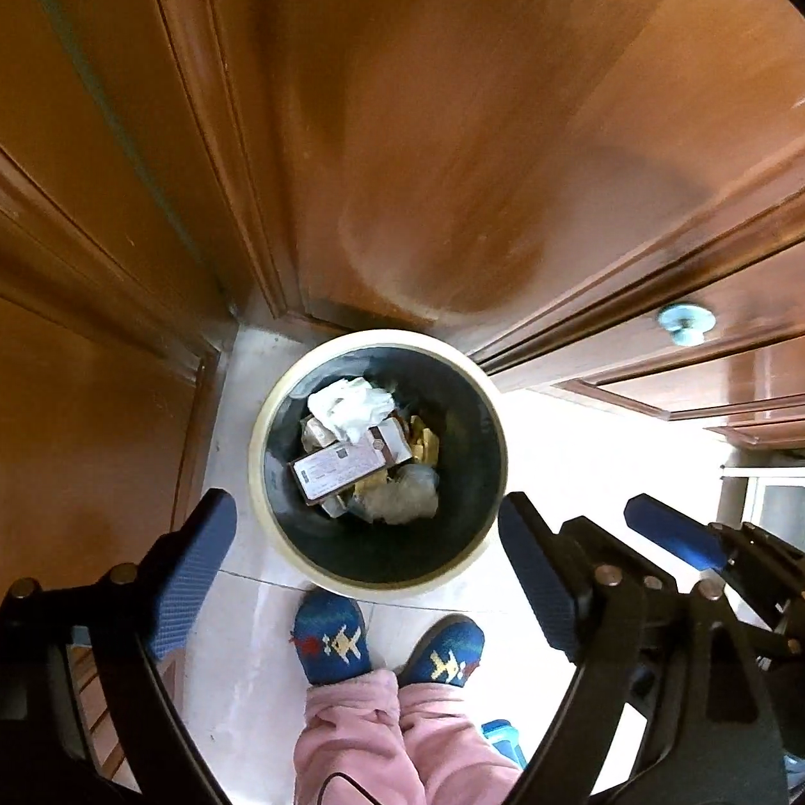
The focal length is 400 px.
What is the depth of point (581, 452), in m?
0.59
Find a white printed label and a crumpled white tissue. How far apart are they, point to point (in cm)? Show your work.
White printed label: at (344, 471), depth ~ 44.8 cm
Crumpled white tissue: at (350, 407), depth ~ 44.1 cm
Difference across the image ~ 7.5 cm
Depth difference = 44.8 - 44.1 = 0.7 cm
Straight-line distance = sqrt(difference across the image**2 + depth difference**2) = sqrt(7.5**2 + 0.7**2) = 7.5 cm
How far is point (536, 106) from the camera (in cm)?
9.3
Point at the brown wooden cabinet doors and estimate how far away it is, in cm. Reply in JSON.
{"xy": [411, 174], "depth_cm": 14.9}
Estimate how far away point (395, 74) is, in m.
0.10
